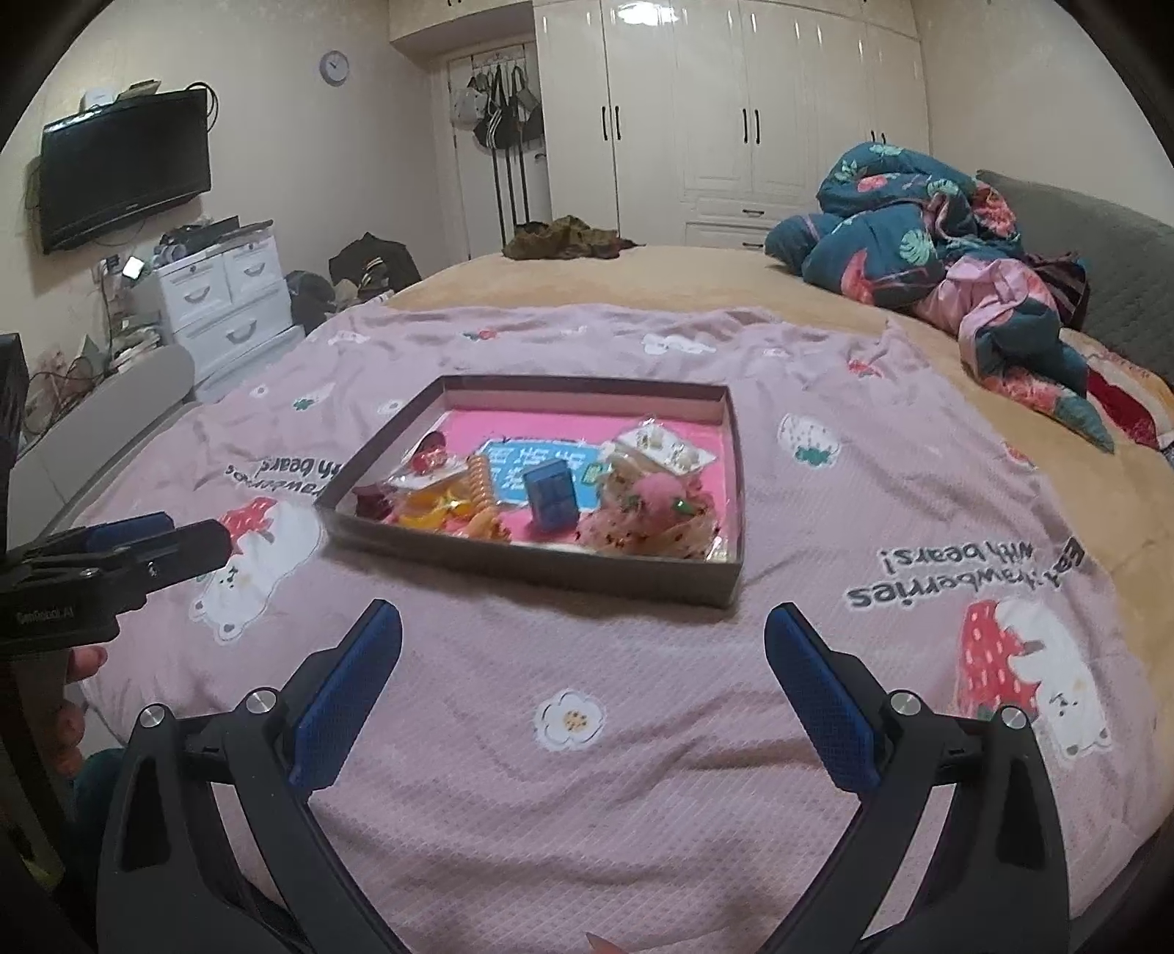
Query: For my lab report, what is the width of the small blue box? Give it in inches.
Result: 1.3 in
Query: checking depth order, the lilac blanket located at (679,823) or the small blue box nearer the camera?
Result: the lilac blanket
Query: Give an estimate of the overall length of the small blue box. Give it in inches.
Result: 2.0 in
